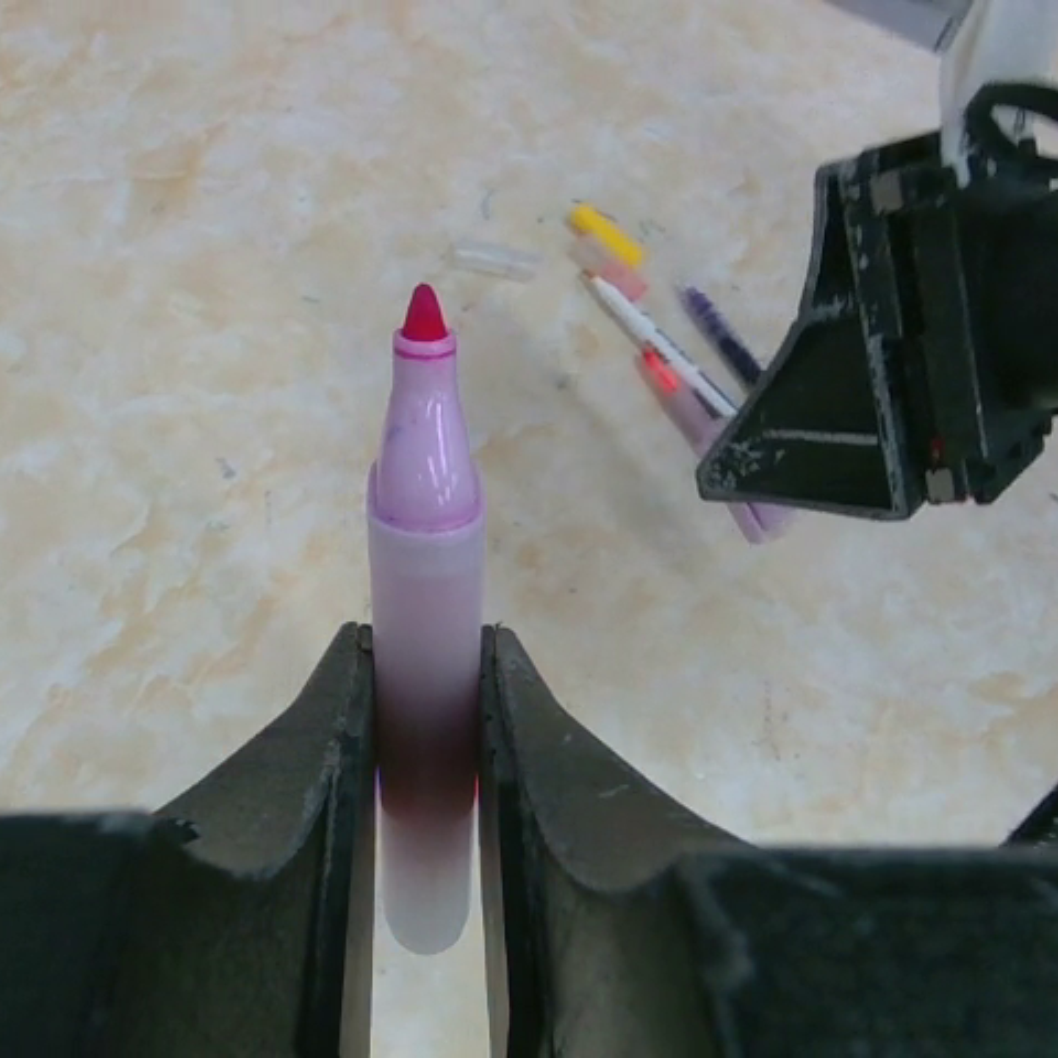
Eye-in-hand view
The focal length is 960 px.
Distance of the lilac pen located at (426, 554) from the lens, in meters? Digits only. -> 0.109
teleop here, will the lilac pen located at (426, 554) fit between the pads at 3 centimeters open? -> yes
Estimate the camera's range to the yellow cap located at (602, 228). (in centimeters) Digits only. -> 45.7
